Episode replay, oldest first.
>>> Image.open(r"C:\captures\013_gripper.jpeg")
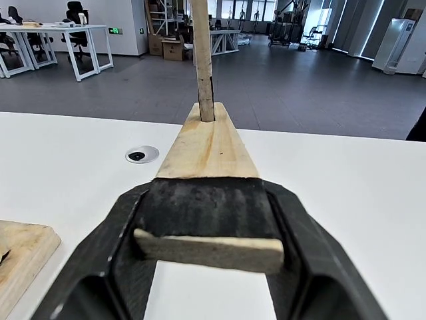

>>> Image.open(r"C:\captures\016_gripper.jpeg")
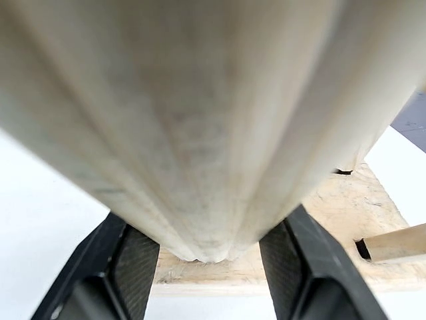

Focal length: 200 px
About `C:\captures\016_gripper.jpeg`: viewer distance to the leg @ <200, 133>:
0.04 meters.
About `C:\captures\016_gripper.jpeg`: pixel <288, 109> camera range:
0.04 meters.
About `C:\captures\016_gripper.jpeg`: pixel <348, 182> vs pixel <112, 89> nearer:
Pixel <112, 89>.
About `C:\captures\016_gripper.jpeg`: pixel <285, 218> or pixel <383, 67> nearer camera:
Pixel <383, 67>.
